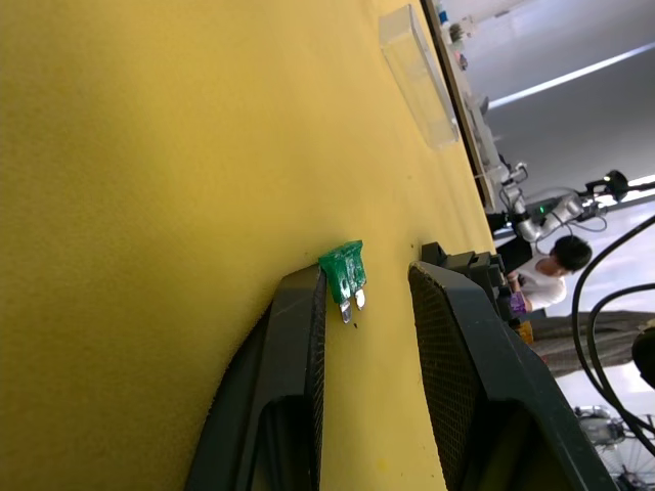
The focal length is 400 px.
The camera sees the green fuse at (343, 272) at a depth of 10.0 centimetres.
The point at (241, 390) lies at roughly 6.0 centimetres from the camera.
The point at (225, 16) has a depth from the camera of 10.1 centimetres.
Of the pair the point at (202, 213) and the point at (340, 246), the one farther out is the point at (340, 246).
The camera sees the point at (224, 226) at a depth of 8.1 centimetres.
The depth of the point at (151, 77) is 7.6 centimetres.
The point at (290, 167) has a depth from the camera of 10.9 centimetres.
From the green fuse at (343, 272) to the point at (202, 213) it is 3.8 centimetres.
